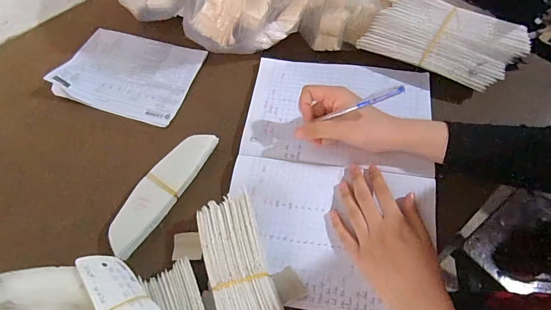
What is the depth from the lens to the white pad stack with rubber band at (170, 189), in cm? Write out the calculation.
Edge pixels: (207, 134), (114, 255)
Actual size parallel to the image plane ≈ 19.4 cm
Size in the image = sqrt((207 - 114)^2 + (255 - 134)^2) = 153 px
Focal length ≈ 350 px
Depth = focal length * actual size / size in the image = 350 * 19.4 / 153 = 44.4 cm
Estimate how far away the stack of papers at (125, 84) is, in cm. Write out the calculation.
Edge pixels: (45, 75), (177, 111)
Actual size parallel to the image plane ≈ 21.3 cm
Size in the image = sqrt((177 - 45)^2 + (111 - 75)^2) = 137 px
Depth = focal length * actual size / size in the image = 350 * 21.3 / 137 = 54.4 cm
